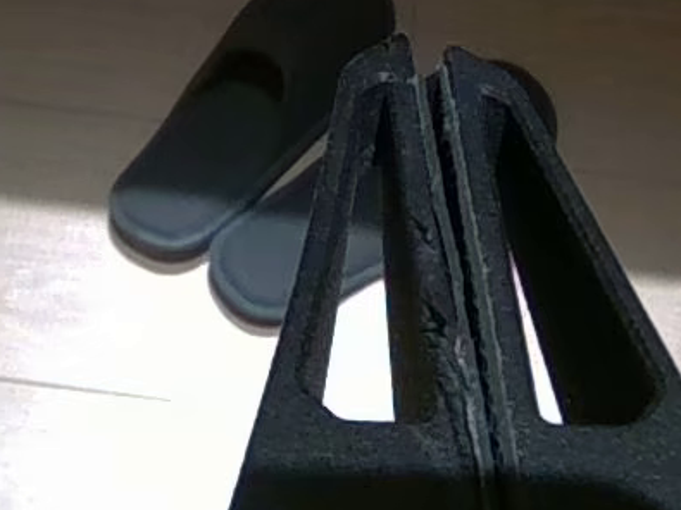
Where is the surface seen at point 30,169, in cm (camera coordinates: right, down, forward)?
(-21.4, -6.0, 76.5)

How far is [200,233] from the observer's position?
2.397 ft

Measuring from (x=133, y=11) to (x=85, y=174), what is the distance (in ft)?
0.457

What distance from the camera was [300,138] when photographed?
0.766m

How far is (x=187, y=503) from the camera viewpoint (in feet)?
2.265

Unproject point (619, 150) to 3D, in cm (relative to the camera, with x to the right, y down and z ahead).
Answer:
(20.1, -7.7, 80.3)

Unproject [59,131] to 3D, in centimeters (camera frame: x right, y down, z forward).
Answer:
(-19.7, -8.8, 77.7)

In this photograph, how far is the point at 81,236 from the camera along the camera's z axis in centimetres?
75.0

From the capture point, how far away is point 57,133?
77.7 centimetres

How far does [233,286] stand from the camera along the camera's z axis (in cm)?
72.2

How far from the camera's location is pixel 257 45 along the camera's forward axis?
0.783 metres

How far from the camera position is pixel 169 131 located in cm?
76.3

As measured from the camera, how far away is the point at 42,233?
74.8cm
